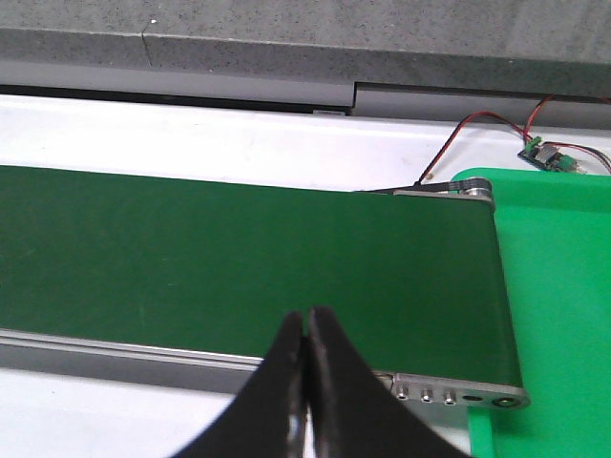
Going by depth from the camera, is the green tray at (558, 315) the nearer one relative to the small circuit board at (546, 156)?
yep
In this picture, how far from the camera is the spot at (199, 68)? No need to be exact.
51 cm
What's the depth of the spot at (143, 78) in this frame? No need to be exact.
55 cm
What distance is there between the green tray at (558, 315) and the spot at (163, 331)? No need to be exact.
30 cm
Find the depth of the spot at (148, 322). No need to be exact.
31 cm
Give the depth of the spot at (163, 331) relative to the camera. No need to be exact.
31 cm
